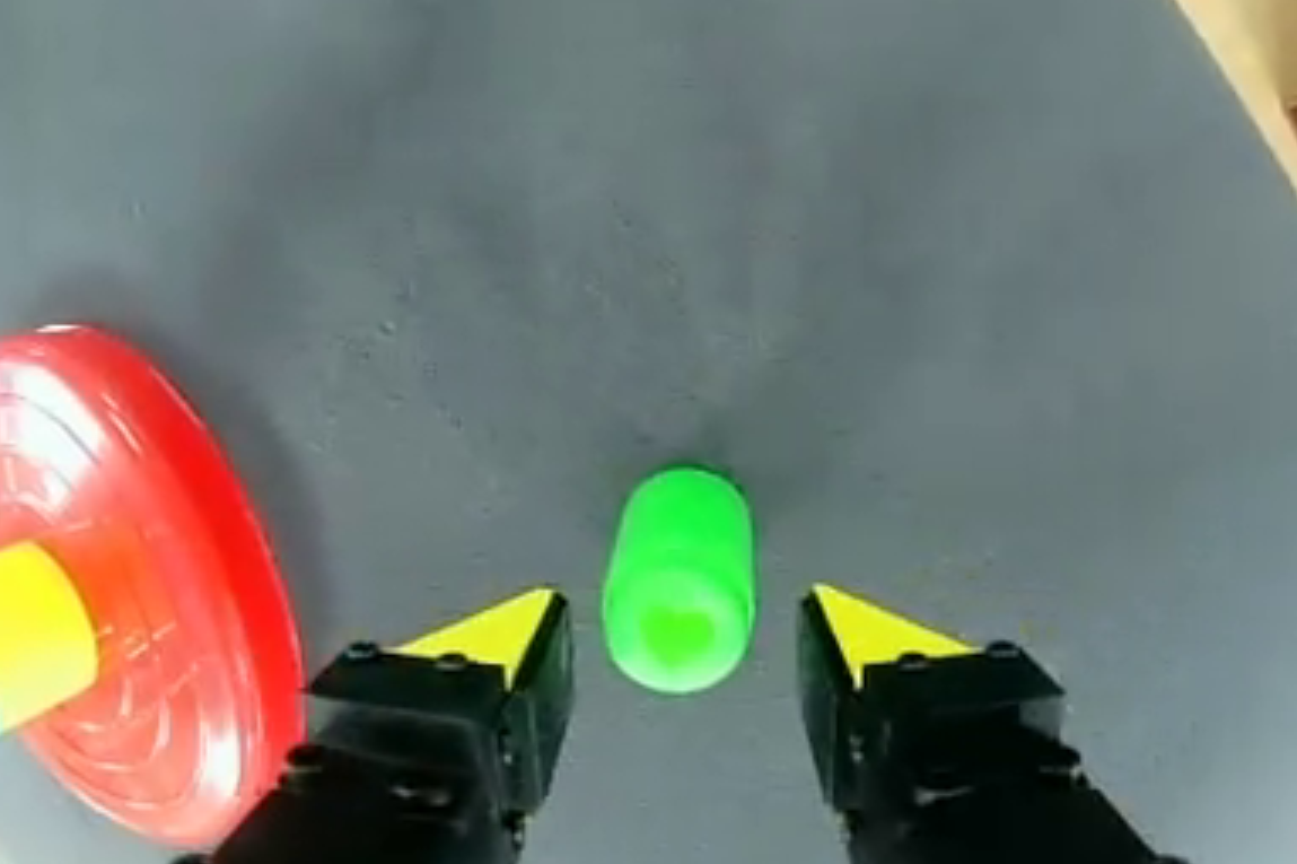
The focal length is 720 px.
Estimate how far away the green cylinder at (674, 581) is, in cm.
11.8
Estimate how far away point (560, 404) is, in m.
0.15
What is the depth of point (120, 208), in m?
0.15
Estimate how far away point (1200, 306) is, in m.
0.15
